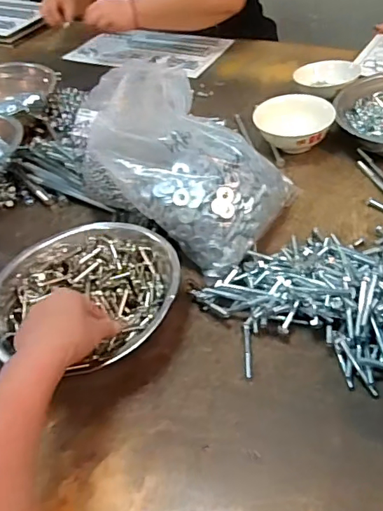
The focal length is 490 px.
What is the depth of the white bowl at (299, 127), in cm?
86.4
